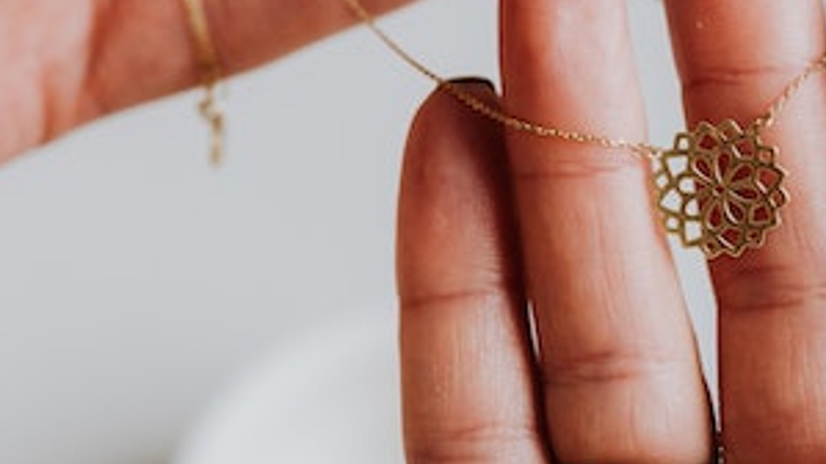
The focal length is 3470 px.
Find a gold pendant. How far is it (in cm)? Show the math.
Pixel: (719, 189)
Edges: (694, 128), (744, 252)
Apparent size = sqrt((744 - 694)^2 + (252 - 128)^2) = 134 px
Physical size: about 1.6 cm
Distance = focal length * physical size / apparent size = 3470 * 1.6 / 134 = 41.4 cm
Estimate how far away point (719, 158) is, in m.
0.409
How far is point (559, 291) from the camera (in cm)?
40.7
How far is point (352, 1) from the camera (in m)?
0.477
